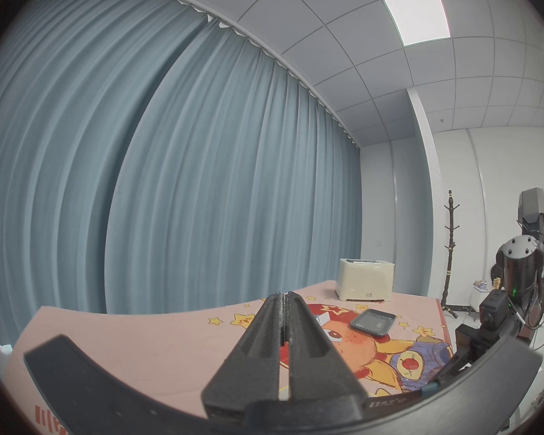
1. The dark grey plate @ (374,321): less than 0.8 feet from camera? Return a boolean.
false
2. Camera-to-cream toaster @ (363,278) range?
around 1.8 feet
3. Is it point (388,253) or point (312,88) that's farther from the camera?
point (388,253)
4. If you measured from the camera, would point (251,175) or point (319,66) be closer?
point (251,175)
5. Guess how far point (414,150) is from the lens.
around 6.9 feet
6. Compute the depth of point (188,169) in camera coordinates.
around 2.9 feet
